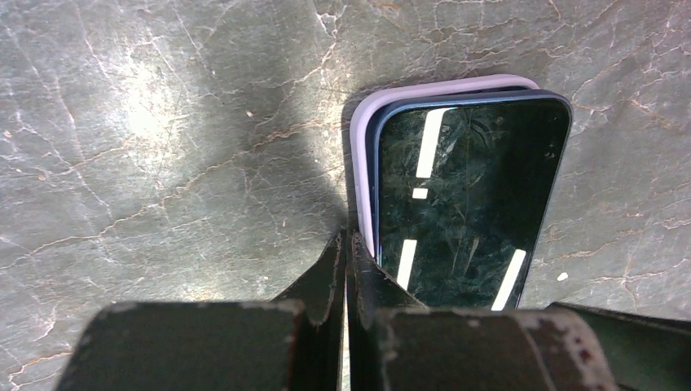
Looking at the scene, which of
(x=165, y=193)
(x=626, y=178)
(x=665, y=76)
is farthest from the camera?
(x=626, y=178)

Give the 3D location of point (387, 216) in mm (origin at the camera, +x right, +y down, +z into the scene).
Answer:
(14, 8, 135)

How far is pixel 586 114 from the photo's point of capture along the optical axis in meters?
0.16

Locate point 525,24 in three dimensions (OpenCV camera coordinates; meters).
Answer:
(0.065, -0.064, 0.130)

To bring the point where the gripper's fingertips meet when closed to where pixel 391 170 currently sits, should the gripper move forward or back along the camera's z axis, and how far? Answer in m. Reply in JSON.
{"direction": "back", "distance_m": 0.023}

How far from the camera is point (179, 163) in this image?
0.391 ft

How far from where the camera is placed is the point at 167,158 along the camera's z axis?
117 millimetres

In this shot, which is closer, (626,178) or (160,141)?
(160,141)

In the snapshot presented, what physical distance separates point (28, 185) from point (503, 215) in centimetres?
17.0

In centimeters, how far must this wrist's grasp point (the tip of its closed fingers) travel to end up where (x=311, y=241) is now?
1.5

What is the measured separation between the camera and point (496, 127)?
0.419 feet

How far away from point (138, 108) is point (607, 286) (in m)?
0.28

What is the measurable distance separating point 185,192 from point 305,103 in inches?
2.09

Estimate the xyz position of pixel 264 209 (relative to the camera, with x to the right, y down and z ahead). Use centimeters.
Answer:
(-3.3, 0.5, 13.6)

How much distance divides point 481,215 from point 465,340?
0.12 metres

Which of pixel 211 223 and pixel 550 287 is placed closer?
pixel 211 223

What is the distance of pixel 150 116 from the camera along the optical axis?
0.362 ft

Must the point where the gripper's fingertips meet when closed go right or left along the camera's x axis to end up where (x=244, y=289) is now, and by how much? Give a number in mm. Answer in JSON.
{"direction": "left", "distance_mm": 44}

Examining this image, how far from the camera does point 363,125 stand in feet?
0.40

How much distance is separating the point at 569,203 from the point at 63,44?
21.5 centimetres

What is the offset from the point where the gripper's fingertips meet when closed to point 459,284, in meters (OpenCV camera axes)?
(0.052, 0.022, 0.012)

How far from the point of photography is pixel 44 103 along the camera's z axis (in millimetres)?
101

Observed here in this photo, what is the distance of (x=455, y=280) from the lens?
159mm

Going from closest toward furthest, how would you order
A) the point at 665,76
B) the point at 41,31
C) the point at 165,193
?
1. the point at 41,31
2. the point at 165,193
3. the point at 665,76

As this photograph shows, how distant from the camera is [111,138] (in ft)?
0.36

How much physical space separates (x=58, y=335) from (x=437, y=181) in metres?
0.16

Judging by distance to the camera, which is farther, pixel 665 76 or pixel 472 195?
pixel 665 76
